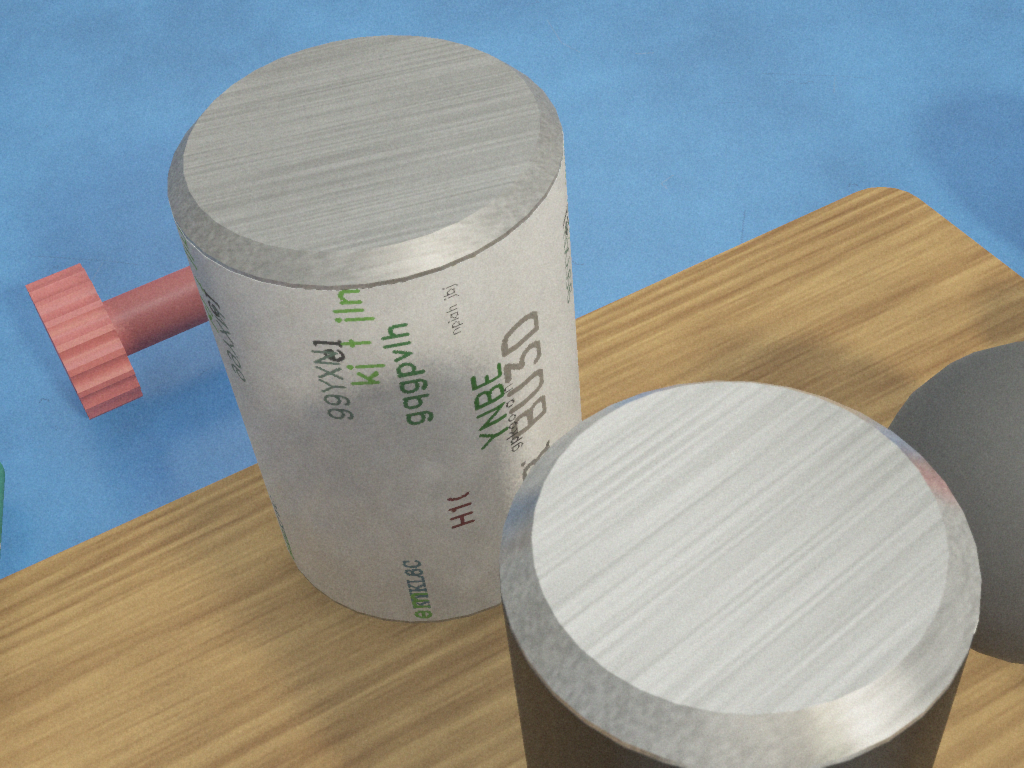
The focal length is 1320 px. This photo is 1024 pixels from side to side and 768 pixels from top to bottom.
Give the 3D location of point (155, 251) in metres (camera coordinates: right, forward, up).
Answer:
(-0.108, 0.398, 0.040)

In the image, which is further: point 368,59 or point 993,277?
point 993,277

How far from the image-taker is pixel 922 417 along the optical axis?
0.851ft

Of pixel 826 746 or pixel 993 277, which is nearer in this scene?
pixel 826 746

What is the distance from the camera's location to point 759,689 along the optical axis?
0.431 ft

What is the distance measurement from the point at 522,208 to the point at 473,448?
52 mm

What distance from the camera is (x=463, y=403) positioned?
24.6cm

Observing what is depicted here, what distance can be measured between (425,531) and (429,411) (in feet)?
0.12

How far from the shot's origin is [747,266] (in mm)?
372

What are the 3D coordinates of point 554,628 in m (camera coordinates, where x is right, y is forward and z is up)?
(0.004, 0.139, -0.026)

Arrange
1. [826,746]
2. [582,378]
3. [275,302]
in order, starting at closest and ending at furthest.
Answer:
[826,746] < [275,302] < [582,378]

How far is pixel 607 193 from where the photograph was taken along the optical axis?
0.40 meters

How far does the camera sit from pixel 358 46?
10.36 inches

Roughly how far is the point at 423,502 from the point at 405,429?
22 mm

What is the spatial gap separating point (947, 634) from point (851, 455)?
0.94 inches

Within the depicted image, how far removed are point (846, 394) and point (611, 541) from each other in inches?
8.08

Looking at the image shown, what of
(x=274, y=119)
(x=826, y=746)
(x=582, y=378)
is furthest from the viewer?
(x=582, y=378)

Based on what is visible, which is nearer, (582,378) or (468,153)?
(468,153)

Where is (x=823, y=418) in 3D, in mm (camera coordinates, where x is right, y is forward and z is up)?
(37, 155, -4)

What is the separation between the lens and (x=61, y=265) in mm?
397

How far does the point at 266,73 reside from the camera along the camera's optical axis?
259 mm

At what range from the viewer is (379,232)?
8.77 inches

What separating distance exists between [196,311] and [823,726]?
25.1 cm
